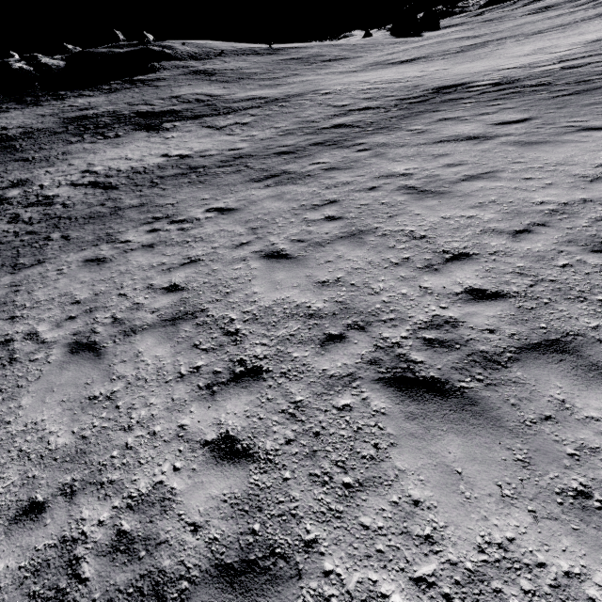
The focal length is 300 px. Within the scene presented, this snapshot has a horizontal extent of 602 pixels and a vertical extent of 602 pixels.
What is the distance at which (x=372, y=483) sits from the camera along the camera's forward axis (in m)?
2.91

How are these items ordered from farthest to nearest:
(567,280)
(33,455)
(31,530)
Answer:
(567,280) → (33,455) → (31,530)

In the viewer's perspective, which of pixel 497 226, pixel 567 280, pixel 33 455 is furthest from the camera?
pixel 497 226

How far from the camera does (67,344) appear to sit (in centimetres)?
575

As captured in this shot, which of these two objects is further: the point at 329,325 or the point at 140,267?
the point at 140,267

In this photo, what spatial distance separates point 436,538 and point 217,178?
13152mm

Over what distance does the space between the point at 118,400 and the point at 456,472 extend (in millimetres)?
4423

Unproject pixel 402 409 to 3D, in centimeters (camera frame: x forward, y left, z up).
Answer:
(342, -115, -123)

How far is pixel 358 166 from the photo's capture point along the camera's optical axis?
33.7ft

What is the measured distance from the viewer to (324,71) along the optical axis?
36219 millimetres

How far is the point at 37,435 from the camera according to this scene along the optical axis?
4.23 m

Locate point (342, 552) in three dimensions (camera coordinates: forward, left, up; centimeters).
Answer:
(257, -36, -215)

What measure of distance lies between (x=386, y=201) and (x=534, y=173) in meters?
3.49

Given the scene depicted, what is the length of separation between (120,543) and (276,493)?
160 cm

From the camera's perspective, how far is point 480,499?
265 centimetres

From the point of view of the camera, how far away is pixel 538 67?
17109 mm

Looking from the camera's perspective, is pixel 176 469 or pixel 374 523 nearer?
pixel 374 523

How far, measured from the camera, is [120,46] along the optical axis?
54.8m

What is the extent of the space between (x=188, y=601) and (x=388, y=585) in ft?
5.46

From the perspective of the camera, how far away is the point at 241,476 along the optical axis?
10.6ft

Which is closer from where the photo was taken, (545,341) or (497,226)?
(545,341)

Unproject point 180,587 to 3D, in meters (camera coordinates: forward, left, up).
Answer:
(2.62, 1.05, -2.49)

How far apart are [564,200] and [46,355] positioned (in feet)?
34.4
